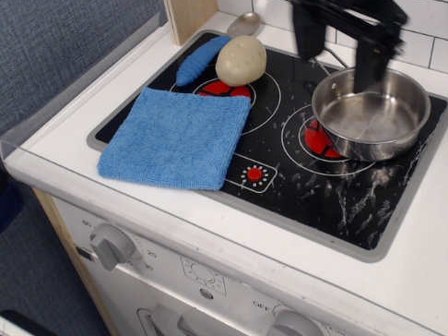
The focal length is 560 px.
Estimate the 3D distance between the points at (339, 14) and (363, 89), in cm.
5.5
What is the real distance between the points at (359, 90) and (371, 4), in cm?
6.3
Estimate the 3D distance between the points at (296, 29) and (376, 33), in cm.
7.4
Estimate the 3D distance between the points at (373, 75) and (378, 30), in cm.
4.3
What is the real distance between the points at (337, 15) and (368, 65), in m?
0.044
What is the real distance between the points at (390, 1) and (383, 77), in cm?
5.8
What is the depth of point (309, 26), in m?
0.416
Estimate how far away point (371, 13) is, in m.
0.360
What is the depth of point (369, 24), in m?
0.384
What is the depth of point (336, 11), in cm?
39.6
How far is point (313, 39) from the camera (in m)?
0.428
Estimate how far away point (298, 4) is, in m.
0.402
